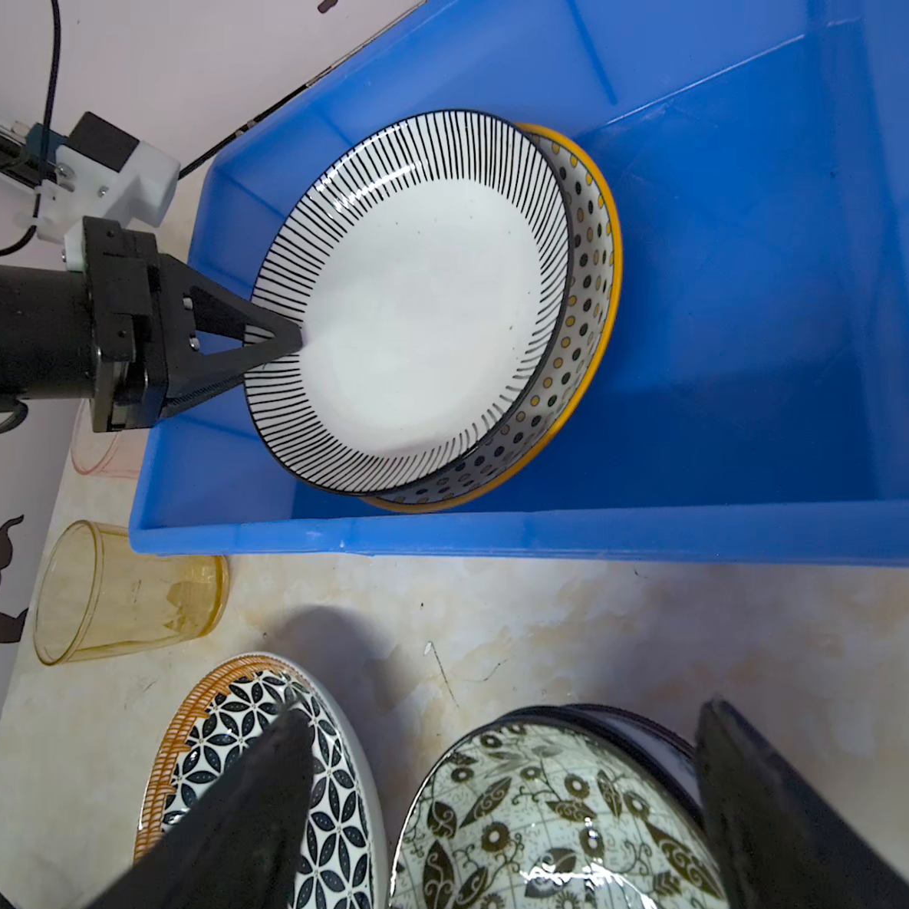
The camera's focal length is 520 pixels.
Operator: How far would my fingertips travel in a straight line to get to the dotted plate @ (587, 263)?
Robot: The dotted plate @ (587, 263) is 195 millimetres away.
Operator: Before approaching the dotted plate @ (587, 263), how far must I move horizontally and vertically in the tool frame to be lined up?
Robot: It's 43 millimetres right and 47 millimetres up in the gripper's frame.
